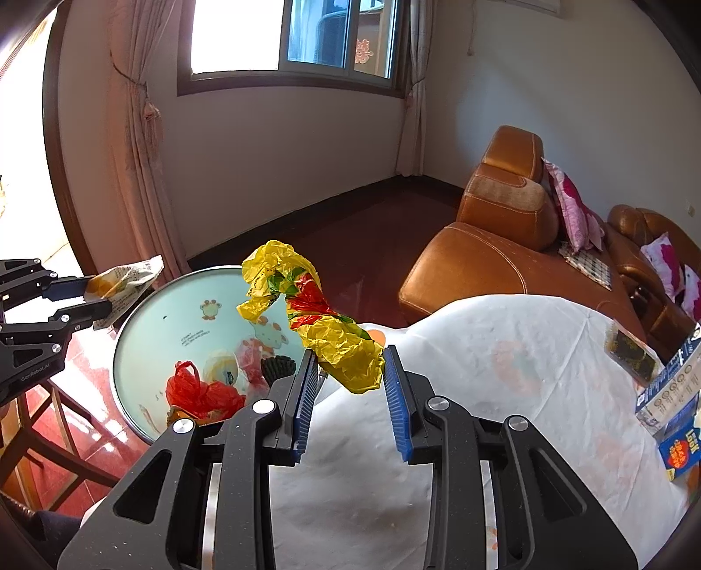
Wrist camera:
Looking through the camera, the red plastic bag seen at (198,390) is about 0.26 meters away.
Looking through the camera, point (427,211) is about 2.11 meters away.
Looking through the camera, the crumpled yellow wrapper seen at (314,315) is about 0.13 meters away.
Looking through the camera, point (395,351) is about 0.11 meters away.
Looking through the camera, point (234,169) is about 1.12 meters away.
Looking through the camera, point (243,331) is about 0.36 meters away.
